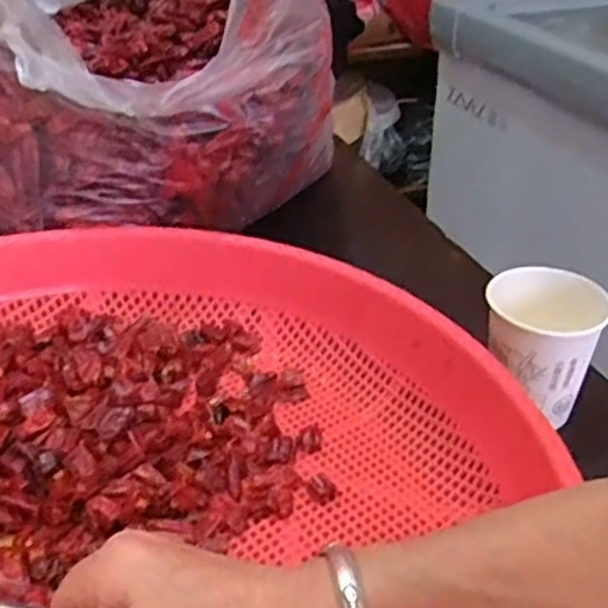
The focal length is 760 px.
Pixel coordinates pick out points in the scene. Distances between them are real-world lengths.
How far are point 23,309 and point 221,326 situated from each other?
5.63 inches

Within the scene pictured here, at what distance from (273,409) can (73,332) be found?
163mm

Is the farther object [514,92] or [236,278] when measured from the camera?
[514,92]

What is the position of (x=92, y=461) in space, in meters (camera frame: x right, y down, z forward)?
(-0.116, 0.086, 0.420)

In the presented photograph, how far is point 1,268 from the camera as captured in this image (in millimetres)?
547

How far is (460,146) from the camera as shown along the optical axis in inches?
51.86

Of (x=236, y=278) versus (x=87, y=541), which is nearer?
(x=87, y=541)

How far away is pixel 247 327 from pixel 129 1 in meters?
0.386

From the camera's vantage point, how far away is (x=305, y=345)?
530 mm

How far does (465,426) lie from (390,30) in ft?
5.656

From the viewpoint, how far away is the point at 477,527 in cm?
28.7

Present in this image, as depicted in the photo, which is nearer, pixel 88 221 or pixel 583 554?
pixel 583 554

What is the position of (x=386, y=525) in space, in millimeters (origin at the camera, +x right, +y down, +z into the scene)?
(45, 120, 411)

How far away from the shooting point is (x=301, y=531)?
1.341 ft

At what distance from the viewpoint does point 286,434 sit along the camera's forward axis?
46.8 cm

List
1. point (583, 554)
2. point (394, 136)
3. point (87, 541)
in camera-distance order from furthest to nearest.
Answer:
point (394, 136)
point (87, 541)
point (583, 554)

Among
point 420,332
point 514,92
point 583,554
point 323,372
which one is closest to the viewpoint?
point 583,554

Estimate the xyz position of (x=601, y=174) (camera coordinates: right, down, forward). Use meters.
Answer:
(0.396, -0.172, 0.999)

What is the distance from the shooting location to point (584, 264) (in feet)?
3.850

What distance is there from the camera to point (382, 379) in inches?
19.51

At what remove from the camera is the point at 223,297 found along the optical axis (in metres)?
0.554

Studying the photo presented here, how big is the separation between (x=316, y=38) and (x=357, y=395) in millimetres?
269

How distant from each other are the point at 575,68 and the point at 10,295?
0.761 metres
